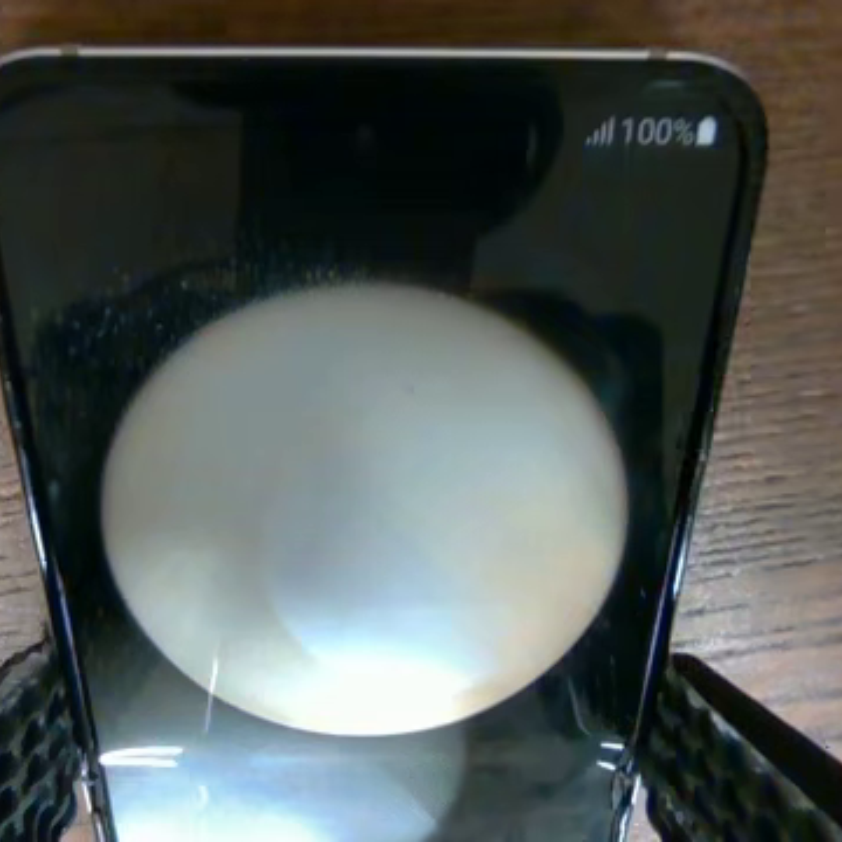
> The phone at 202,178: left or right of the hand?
left
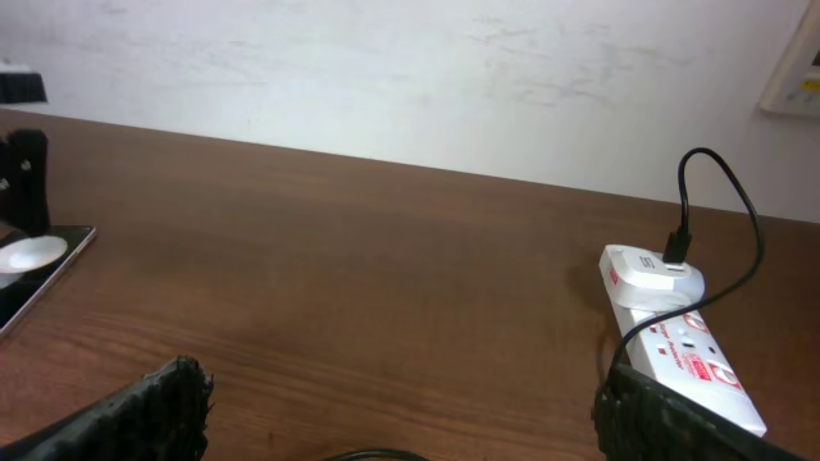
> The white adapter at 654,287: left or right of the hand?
right
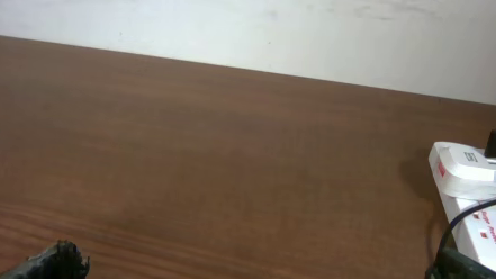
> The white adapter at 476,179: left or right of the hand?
right
